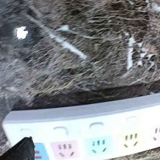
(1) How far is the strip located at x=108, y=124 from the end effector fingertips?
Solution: 0.077 meters
